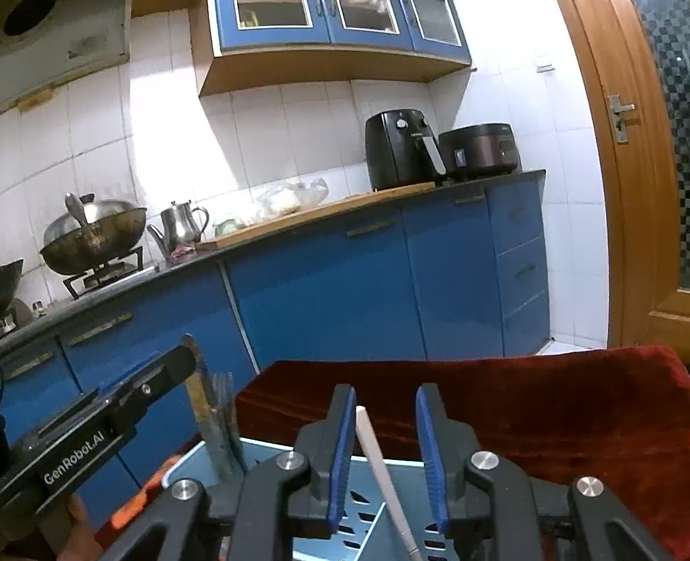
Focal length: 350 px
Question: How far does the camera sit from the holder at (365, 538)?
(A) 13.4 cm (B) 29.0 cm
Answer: (A) 13.4 cm

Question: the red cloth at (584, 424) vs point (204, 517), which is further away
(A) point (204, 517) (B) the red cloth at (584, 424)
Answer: (B) the red cloth at (584, 424)

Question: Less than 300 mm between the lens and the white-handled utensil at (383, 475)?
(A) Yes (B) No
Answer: (A) Yes

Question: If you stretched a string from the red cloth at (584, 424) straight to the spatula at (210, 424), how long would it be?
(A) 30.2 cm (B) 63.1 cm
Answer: (A) 30.2 cm

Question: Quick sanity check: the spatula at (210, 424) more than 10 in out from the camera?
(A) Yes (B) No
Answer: (B) No

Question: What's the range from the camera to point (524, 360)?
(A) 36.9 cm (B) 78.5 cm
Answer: (A) 36.9 cm

